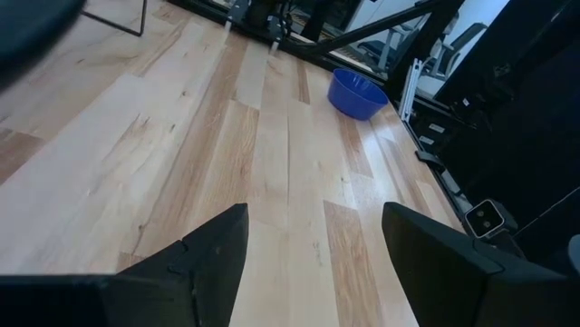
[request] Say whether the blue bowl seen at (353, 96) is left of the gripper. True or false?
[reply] False.
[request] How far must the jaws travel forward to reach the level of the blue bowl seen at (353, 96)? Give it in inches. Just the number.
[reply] 17.1
